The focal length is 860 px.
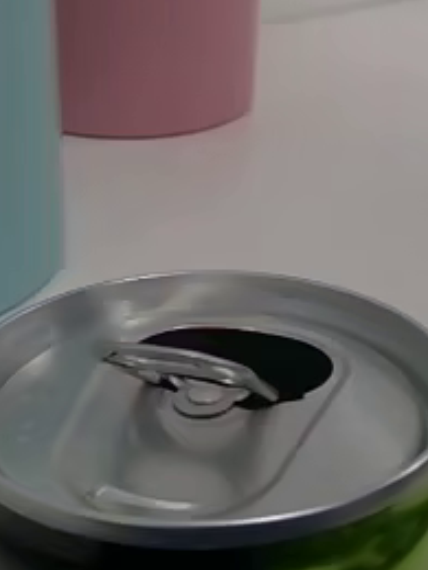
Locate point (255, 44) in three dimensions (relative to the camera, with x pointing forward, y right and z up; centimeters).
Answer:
(49.7, 2.4, 13.7)

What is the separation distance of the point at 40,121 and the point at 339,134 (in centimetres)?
21.8

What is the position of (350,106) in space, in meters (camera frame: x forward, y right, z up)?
(0.518, 0.081, 0.107)

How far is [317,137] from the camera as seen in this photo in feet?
1.55

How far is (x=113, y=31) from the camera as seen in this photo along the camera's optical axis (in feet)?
1.43

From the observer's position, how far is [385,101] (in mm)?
527

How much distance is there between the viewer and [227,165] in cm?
43.6

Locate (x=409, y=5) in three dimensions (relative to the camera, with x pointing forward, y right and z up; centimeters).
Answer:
(74.9, 16.9, 24.2)

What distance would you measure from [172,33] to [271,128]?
7.9 cm

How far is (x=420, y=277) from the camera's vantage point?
0.34 metres

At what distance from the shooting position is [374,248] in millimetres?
359

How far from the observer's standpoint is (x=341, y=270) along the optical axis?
1.125 feet

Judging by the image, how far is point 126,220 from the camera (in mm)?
379

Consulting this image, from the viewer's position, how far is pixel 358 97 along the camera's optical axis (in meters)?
0.53
